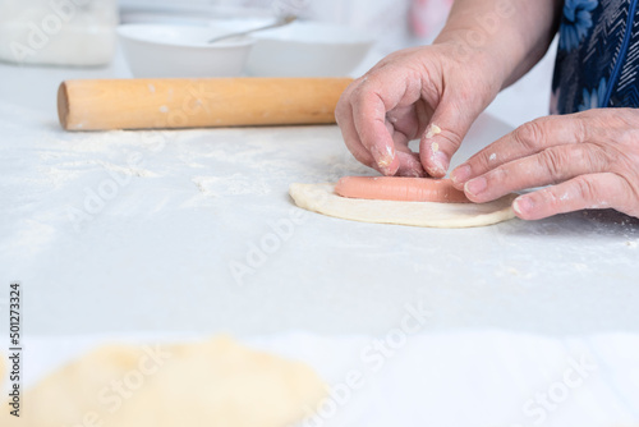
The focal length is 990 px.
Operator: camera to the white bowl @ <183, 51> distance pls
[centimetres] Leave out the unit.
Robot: 108.0
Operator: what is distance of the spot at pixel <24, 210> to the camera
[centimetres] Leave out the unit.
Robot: 75.9
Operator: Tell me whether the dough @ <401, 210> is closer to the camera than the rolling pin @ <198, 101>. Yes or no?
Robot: yes
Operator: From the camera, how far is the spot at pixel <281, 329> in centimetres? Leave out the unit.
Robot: 63.5
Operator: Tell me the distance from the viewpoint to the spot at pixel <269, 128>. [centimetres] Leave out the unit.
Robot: 102.8
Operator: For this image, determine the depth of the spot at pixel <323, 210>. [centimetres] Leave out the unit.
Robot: 78.4
